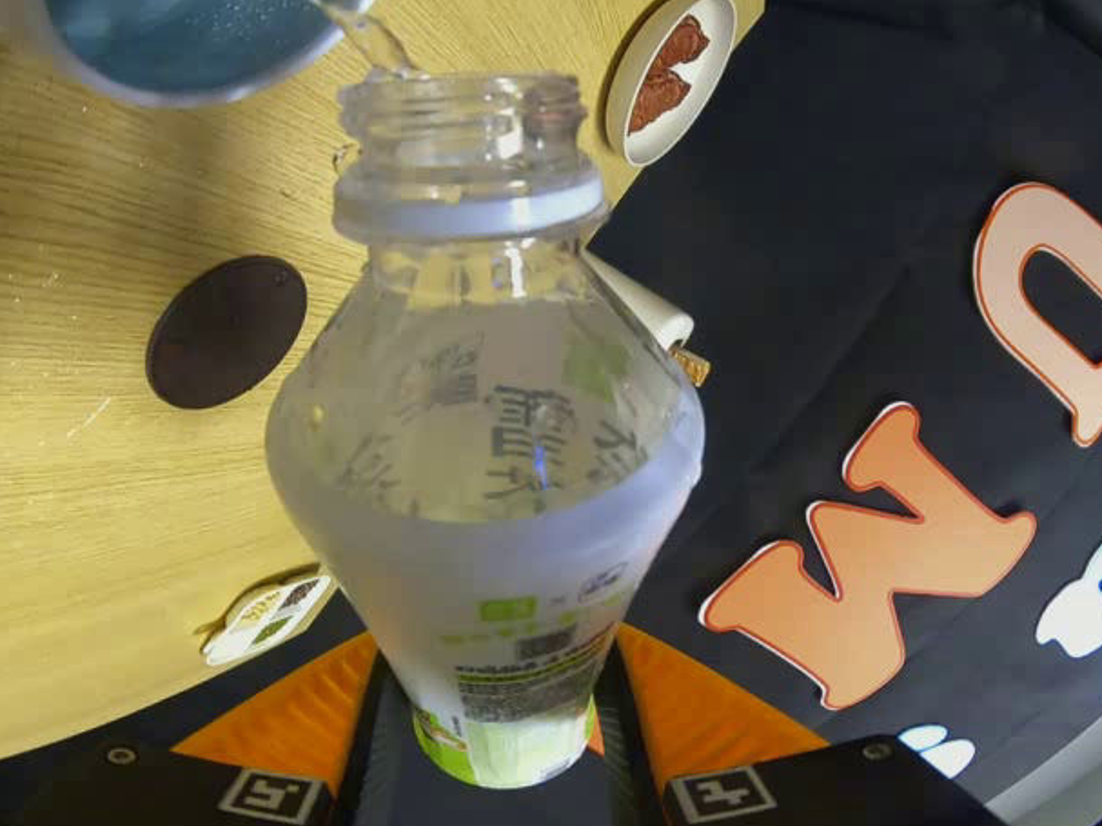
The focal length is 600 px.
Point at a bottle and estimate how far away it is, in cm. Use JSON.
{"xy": [489, 469], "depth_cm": 6.5}
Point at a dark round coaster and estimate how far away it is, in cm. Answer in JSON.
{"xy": [226, 333], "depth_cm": 26.4}
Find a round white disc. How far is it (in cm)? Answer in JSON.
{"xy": [670, 77], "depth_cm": 43.1}
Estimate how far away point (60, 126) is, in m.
0.137
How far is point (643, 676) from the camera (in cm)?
11.2
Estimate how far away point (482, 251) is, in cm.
6.6
